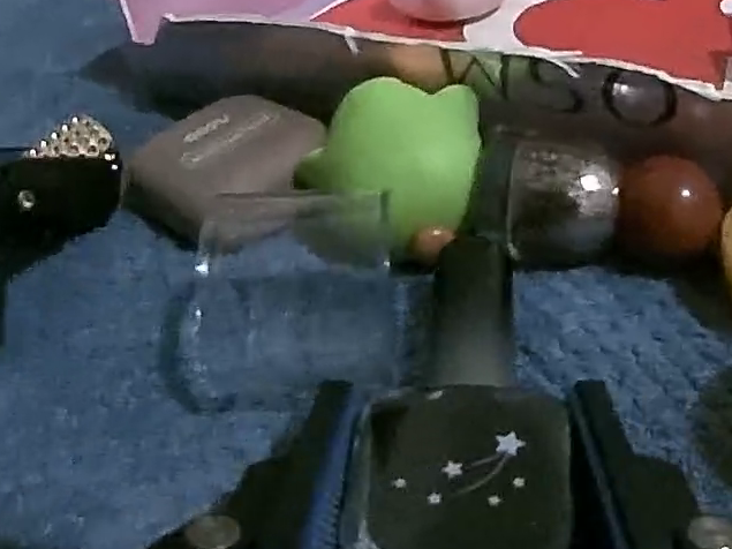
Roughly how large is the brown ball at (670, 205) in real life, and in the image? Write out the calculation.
Real size ≈ 2.5 cm
Edges: (665, 265), (675, 156)
Size in pixels = √((675 − 665)² + (265 − 156)²) = 109 px
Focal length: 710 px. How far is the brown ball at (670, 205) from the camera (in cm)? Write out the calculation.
Depth = focal length × real size / size in pixels = 710 × 2.5 / 109 = 16.3 cm
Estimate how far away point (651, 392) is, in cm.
13.4
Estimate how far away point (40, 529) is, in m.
0.11
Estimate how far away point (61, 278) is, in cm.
16.5
